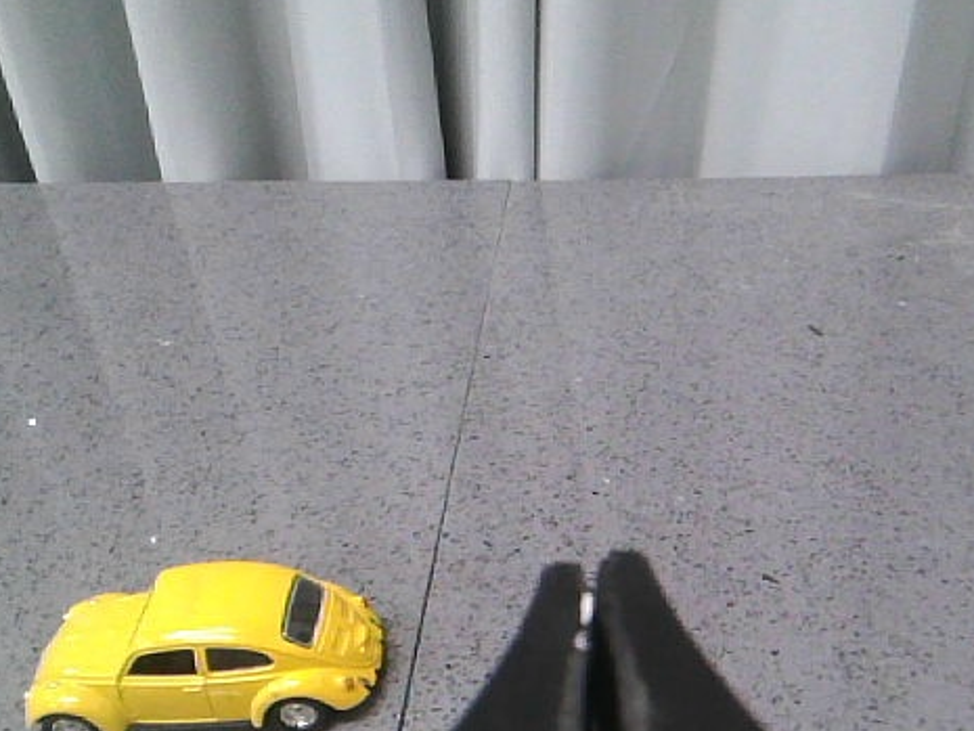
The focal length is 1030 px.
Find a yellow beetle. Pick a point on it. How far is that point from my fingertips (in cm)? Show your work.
Where the fingertips would meet: at (612, 637), depth ≈ 11.7 cm
Yellow beetle: at (254, 641), depth ≈ 30.9 cm
Ahead = object depth - fingertip depth = 30.9 - 11.7 = 19.2 cm
Right of the fingertips ≈ -10.2 cm
Down from the fingertips ≈ 5.4 cm
Distance = √(ahead² + right² + down²) = √(19.2² + (-10.2)² + 5.4²) = 22.4 cm
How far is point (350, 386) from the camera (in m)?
0.478
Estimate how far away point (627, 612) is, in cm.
9.8
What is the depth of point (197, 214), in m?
0.636
